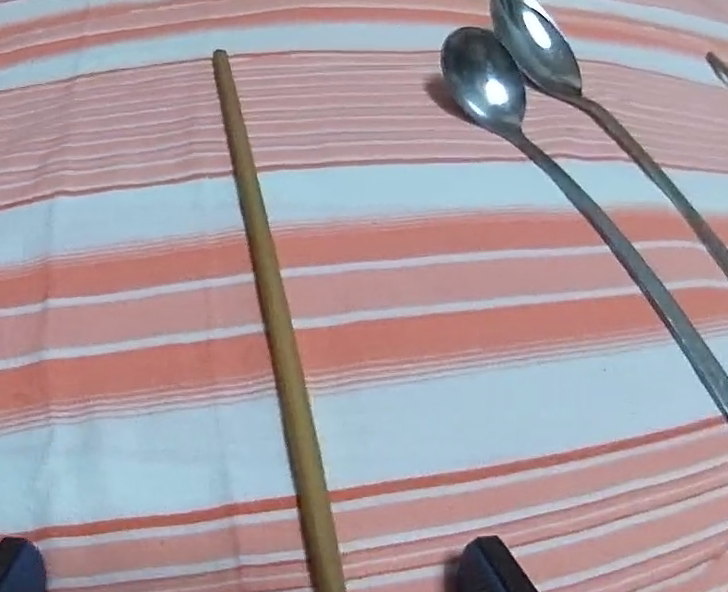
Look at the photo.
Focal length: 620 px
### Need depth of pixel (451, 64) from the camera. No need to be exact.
Roughly 22cm.

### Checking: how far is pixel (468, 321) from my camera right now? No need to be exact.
Roughly 16cm.

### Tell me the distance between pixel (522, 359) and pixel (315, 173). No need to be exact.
Roughly 9cm.

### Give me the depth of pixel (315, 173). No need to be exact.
Roughly 19cm.

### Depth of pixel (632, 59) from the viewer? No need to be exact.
Roughly 30cm.

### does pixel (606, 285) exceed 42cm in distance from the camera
No.

